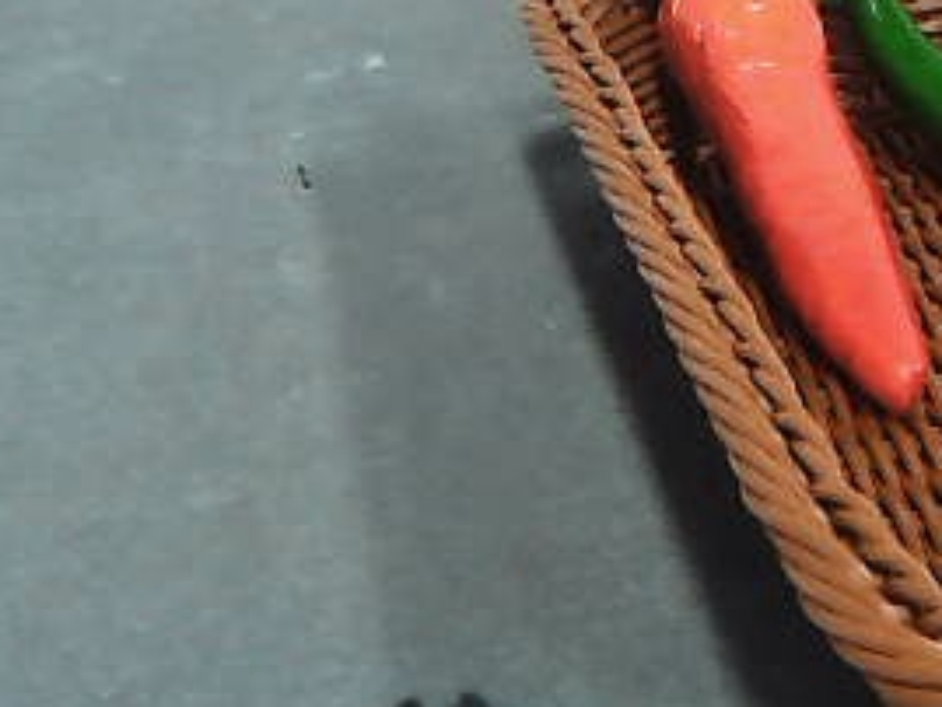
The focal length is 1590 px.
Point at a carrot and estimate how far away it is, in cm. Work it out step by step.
Location: (740, 22)
Edges: (735, 198), (861, 157)
Apparent size = √((861 - 735)² + (198 - 157)²) = 133 px
Physical size ≈ 2.9 cm
Depth = focal length · physical size / apparent size = 1590 · 2.9 / 133 = 34.7 cm
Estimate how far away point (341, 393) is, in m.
0.379
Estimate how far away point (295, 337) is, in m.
0.402
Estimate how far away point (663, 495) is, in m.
0.334
